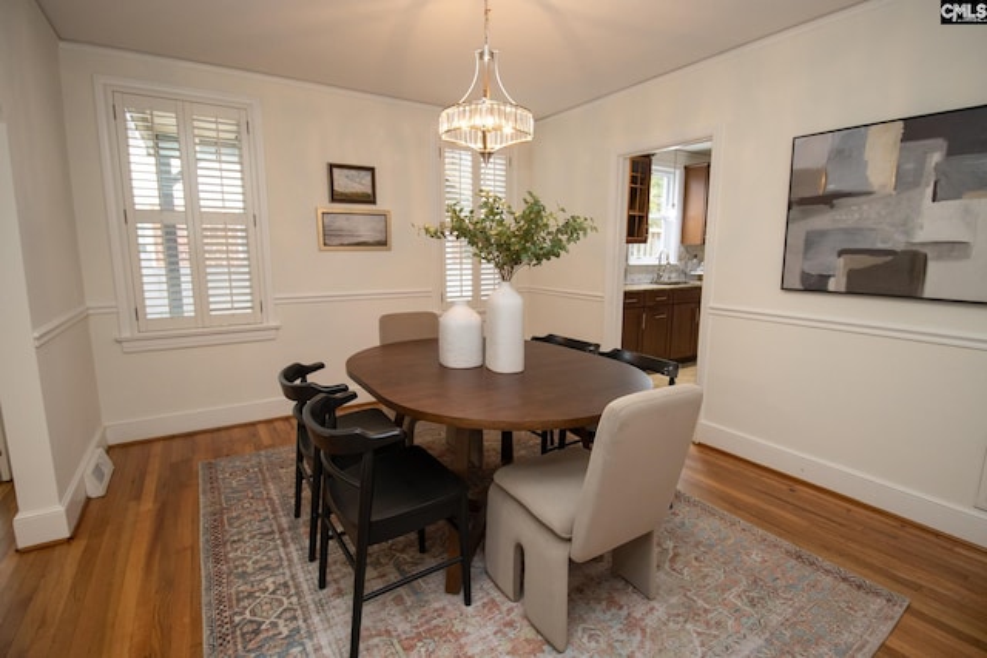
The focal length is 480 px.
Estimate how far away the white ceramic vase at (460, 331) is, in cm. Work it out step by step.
Opposite edges: (459, 301), (462, 369)
Physical size ≈ 32.1 cm
Apparent size = √((462 - 459)² + (369 - 301)²) = 68 px
Depth = focal length × physical size / apparent size = 480 × 32.1 / 68 = 226.6 cm
